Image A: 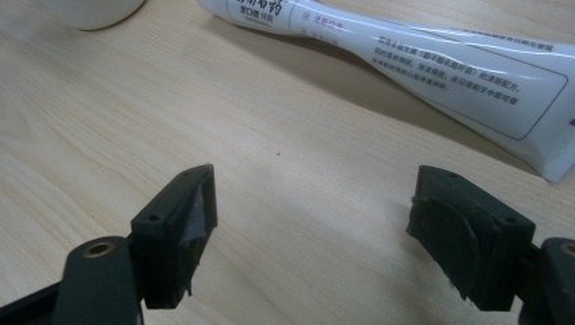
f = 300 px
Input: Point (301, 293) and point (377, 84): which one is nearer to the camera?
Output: point (301, 293)
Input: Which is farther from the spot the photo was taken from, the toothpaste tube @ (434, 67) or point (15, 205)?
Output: point (15, 205)
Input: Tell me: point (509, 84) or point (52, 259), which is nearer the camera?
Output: point (509, 84)
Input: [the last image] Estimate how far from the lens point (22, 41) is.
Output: about 20.8 centimeters
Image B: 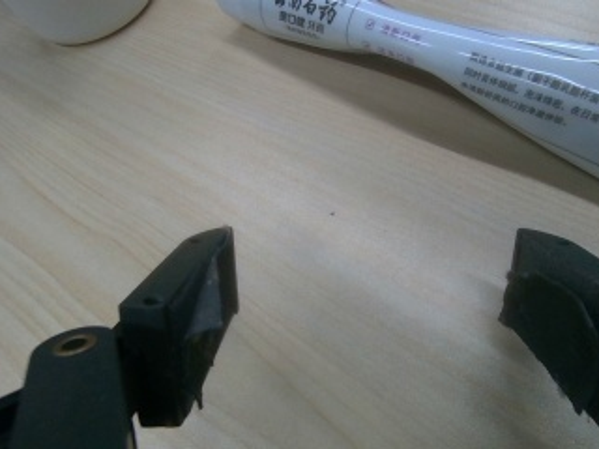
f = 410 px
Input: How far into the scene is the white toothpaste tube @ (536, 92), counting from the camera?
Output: about 10.7 centimeters
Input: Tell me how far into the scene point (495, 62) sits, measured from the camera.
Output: about 11.0 centimeters
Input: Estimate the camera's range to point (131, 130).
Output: about 17.7 centimeters
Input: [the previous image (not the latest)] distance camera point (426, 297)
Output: about 10.3 centimeters
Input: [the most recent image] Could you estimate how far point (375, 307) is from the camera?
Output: about 12.0 centimeters
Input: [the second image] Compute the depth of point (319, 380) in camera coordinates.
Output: about 11.5 centimeters
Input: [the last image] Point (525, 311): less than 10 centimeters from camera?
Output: yes
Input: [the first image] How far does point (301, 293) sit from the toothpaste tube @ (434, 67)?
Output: about 9.9 centimeters
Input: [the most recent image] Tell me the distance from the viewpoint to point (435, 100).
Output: about 14.6 centimeters
